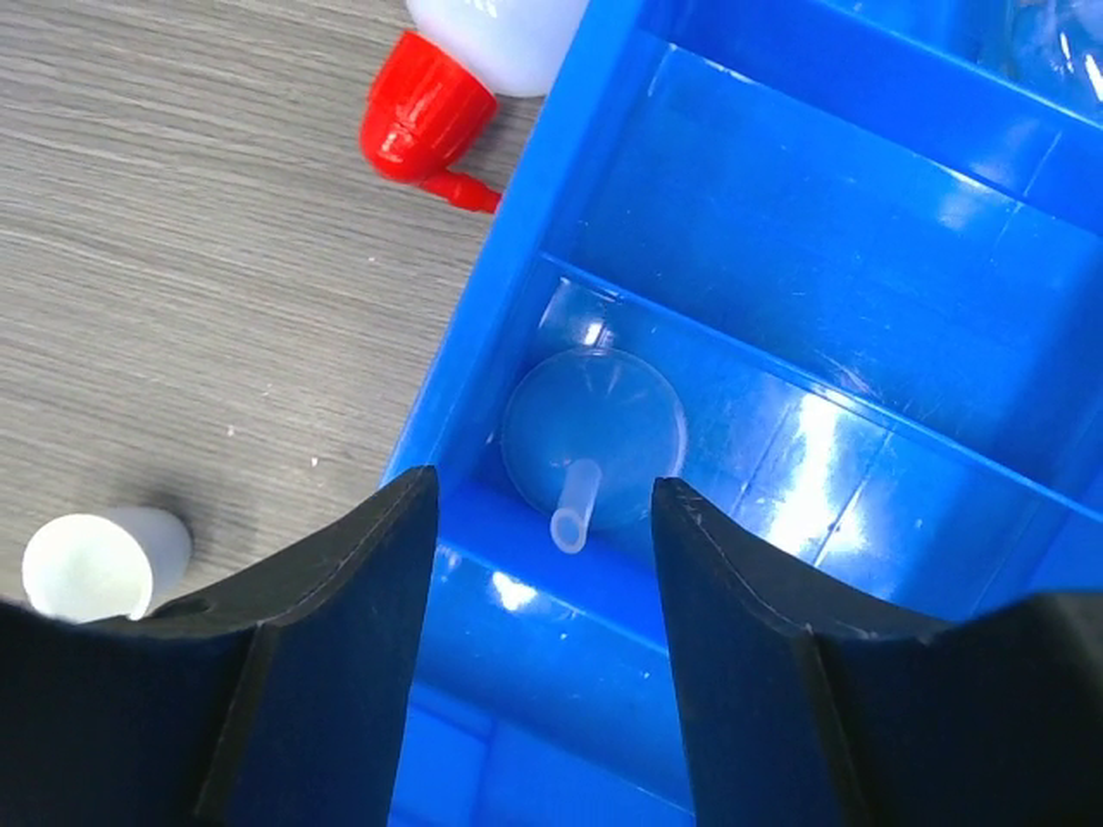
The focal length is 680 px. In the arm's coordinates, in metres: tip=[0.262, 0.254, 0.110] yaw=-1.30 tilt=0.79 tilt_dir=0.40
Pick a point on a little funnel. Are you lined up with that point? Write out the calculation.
Little funnel: at (595, 419)
Spot straight below the gripper: (578, 442)
Offset right in the image ≈ 0.006 m
Offset up in the image ≈ 0.009 m
Image right, in the arm's axes = (cos(yaw), sin(yaw)) = (cos(-1.30), sin(-1.30)) = (0.267, -0.964)
Image up, in the arm's axes = (-sin(yaw), cos(yaw)) = (0.964, 0.267)
Move = offset right × image right + offset up × image up = 0.006 × (0.267, -0.964) + 0.009 × (0.964, 0.267) = (0.010, -0.003) m
New position = tip + move = (0.262, 0.254) + (0.010, -0.003) = (0.272, 0.251) m
Length of the move = √(0.010² + (-0.003)²) = 0.010 m
Lined up (within 0.02 m)? 0.010 < 0.02, so yes
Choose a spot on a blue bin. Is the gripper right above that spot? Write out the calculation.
Blue bin: at (502, 285)
Spot straight below the gripper: (578, 442)
Offset right in the image ≈ -0.010 m
Offset up in the image ≈ 0.046 m
Image right, in the arm's axes = (cos(yaw), sin(yaw)) = (cos(-1.30), sin(-1.30)) = (0.267, -0.964)
Image up, in the arm's axes = (-sin(yaw), cos(yaw)) = (0.964, 0.267)
Move = offset right × image right + offset up × image up = -0.010 × (0.267, -0.964) + 0.046 × (0.964, 0.267) = (0.042, 0.022) m
New position = tip + move = (0.262, 0.254) + (0.042, 0.022) = (0.304, 0.276) m
Length of the move = √(0.042² + 0.022²) = 0.047 m
Lined up (within 0.02 m)? 0.047 ≥ 0.02, so no
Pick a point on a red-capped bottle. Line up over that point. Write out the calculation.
Red-capped bottle: at (452, 83)
Spot straight below the gripper: (578, 442)
Offset right in the image ≈ -0.034 m
Offset up in the image ≈ 0.107 m
Image right, in the arm's axes = (cos(yaw), sin(yaw)) = (cos(-1.30), sin(-1.30)) = (0.267, -0.964)
Image up, in the arm's axes = (-sin(yaw), cos(yaw)) = (0.964, 0.267)
Move = offset right × image right + offset up × image up = -0.034 × (0.267, -0.964) + 0.107 × (0.964, 0.267) = (0.094, 0.061) m
New position = tip + move = (0.262, 0.254) + (0.094, 0.061) = (0.356, 0.315) m
Length of the move = √(0.094² + 0.061²) = 0.112 m
Lined up before moving (within 0.02 m)? 0.112 ≥ 0.02, so no
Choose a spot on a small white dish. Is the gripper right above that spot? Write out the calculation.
Small white dish: at (104, 555)
Spot straight below the gripper: (578, 442)
Offset right in the image ≈ -0.169 m
Offset up in the image ≈ -0.042 m
Image right, in the arm's axes = (cos(yaw), sin(yaw)) = (cos(-1.30), sin(-1.30)) = (0.267, -0.964)
Image up, in the arm's axes = (-sin(yaw), cos(yaw)) = (0.964, 0.267)
Move = offset right × image right + offset up × image up = -0.169 × (0.267, -0.964) + (-0.042) × (0.964, 0.267) = (-0.086, 0.152) m
New position = tip + move = (0.262, 0.254) + (-0.086, 0.152) = (0.176, 0.406) m
Length of the move = √((-0.086)² + 0.152²) = 0.175 m
Lined up (within 0.02 m)? 0.175 ≥ 0.02, so no
